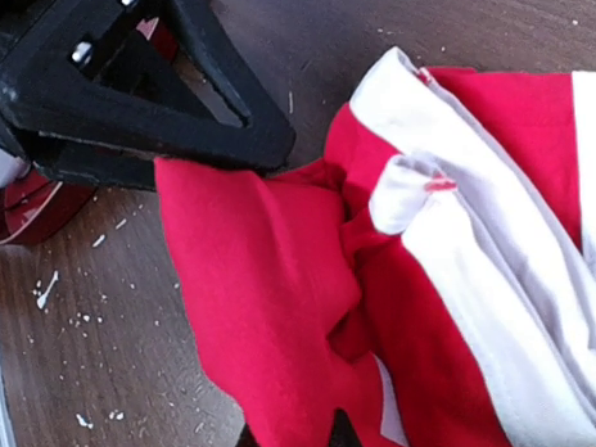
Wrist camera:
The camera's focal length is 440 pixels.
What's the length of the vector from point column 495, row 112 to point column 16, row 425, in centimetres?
Approx. 33.2 cm
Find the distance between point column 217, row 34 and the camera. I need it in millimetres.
Approx. 116 mm
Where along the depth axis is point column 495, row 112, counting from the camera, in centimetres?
Approx. 12.3 cm
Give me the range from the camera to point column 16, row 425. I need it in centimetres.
Approx. 23.9 cm
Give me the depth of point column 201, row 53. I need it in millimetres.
Approx. 117 mm
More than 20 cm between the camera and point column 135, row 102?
No
